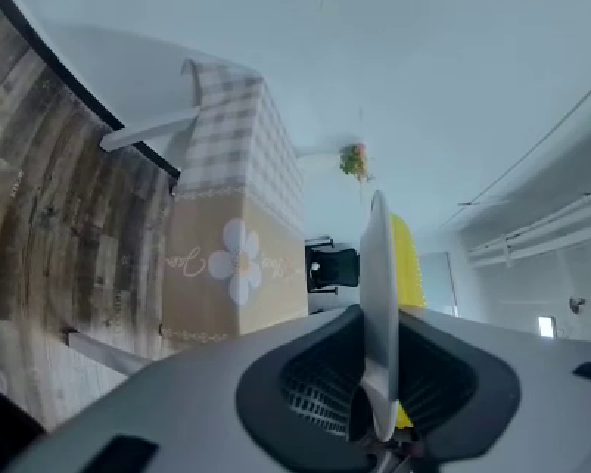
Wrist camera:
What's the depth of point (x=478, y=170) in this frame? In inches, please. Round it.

43

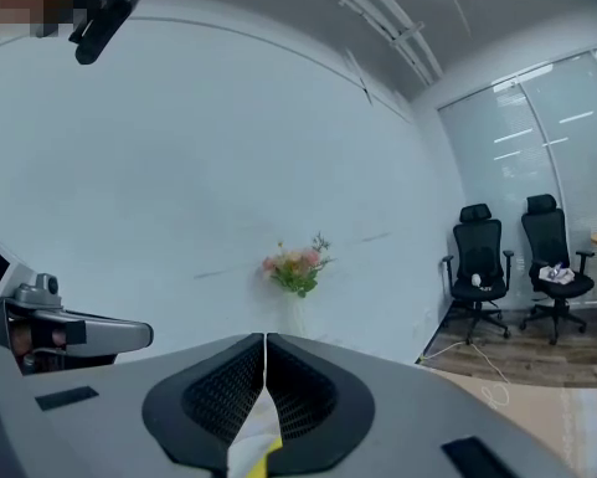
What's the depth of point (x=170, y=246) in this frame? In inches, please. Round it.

16

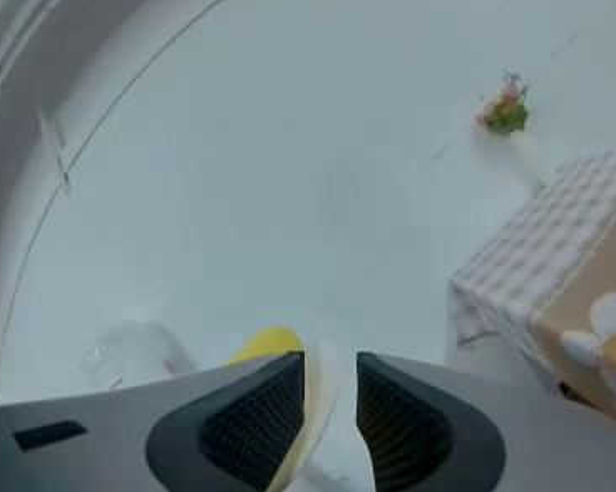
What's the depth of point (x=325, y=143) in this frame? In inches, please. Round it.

30

